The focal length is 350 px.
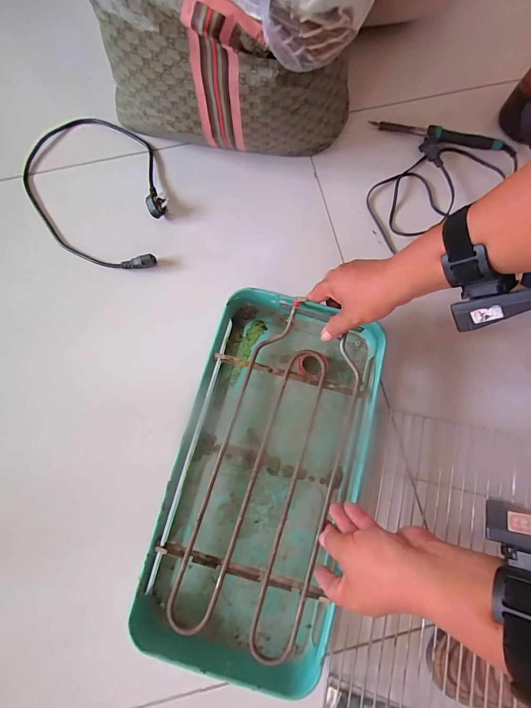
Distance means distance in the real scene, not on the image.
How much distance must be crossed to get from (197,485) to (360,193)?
20.79 inches

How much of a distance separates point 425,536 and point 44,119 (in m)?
1.806

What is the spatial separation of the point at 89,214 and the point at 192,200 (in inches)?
6.67

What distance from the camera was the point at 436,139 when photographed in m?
0.585

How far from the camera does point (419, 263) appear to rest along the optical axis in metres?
0.330

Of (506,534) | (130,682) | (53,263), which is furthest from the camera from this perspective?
(53,263)

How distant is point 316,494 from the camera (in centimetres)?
46.5

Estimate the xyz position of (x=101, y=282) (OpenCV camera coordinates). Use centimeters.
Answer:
(-25.9, -11.4, 55.2)

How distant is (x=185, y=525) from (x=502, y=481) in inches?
16.35

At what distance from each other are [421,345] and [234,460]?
33.0 centimetres

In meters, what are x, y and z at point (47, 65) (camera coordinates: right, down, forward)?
(-0.745, -0.989, 1.193)

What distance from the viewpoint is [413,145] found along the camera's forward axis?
0.601 m

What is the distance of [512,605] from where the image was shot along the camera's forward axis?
9.09 inches

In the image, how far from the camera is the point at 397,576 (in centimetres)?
27.6

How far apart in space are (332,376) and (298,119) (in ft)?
1.231

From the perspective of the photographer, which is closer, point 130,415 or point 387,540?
point 387,540

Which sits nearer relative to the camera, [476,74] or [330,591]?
[330,591]

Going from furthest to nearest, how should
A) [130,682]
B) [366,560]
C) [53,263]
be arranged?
[53,263], [130,682], [366,560]

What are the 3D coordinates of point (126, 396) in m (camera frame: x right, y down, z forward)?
(-0.229, 0.070, 0.572)

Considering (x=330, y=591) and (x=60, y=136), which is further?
(x=60, y=136)

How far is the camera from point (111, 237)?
22.14 inches

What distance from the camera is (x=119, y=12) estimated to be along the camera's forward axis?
0.410 m

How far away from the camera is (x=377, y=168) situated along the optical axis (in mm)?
596
